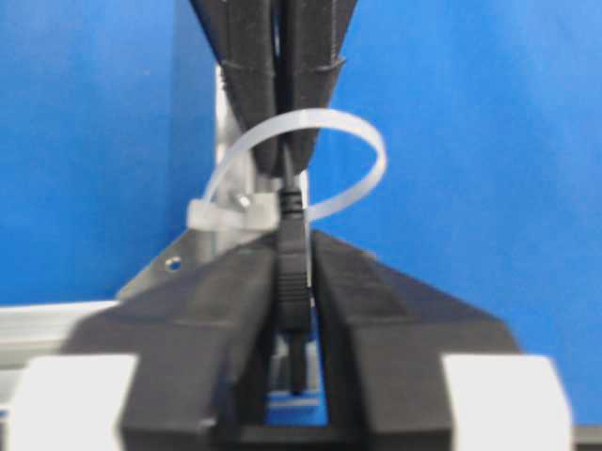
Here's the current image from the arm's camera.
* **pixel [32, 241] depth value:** 0.215 m
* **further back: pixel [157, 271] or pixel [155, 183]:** pixel [155, 183]
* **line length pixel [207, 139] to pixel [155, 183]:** 0.027 m
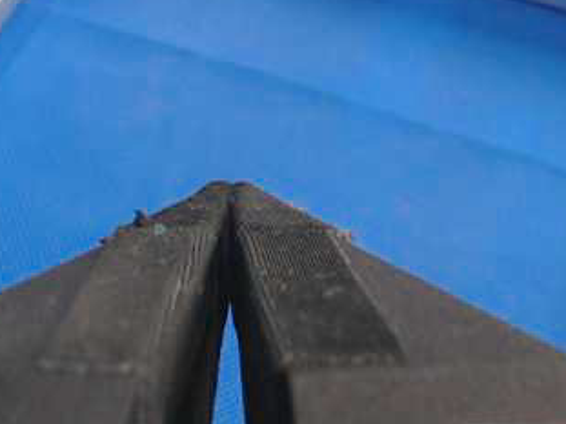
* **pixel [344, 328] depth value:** 0.087 m
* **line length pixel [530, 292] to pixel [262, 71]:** 0.090 m
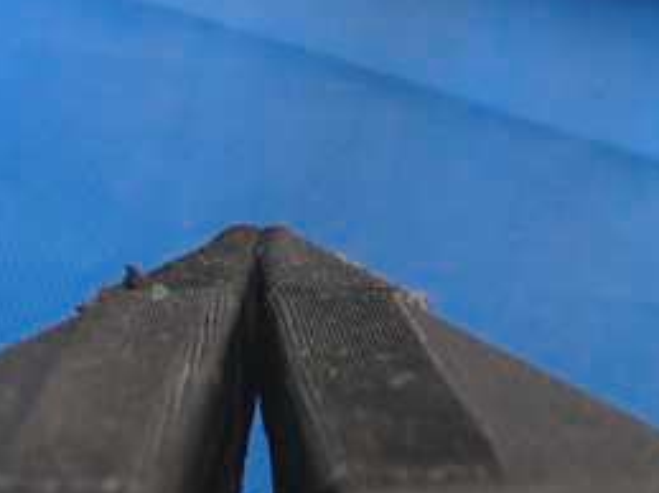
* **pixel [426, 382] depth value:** 0.095 m
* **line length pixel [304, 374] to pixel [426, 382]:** 0.008 m
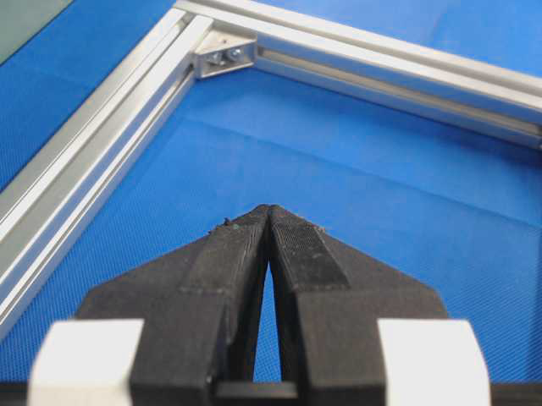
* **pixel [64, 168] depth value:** 0.257 m
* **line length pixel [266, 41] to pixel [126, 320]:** 0.295 m
